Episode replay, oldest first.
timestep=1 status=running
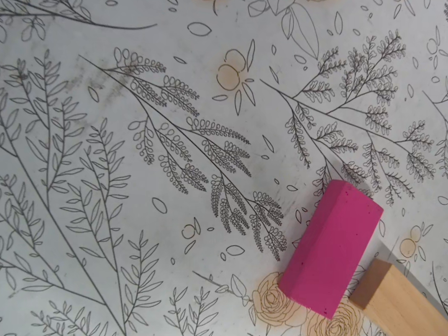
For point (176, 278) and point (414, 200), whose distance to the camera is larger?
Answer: Point (414, 200)
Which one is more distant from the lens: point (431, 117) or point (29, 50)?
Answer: Point (431, 117)
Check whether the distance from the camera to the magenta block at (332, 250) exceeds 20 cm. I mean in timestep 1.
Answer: No
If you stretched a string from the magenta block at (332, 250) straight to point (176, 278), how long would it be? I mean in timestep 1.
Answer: ~7.5 cm
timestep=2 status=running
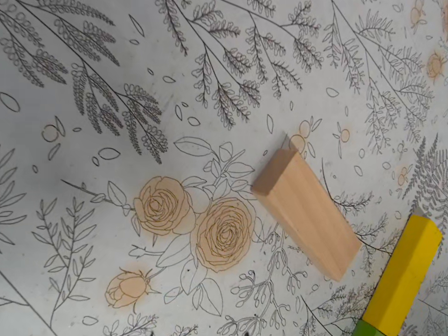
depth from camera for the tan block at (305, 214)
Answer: ~18.2 cm
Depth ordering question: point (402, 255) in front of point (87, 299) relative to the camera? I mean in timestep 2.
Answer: No
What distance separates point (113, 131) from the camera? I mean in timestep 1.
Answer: ~12.4 cm
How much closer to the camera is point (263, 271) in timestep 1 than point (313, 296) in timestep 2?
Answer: 8.5 cm
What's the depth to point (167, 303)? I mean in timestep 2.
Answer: ~15.6 cm
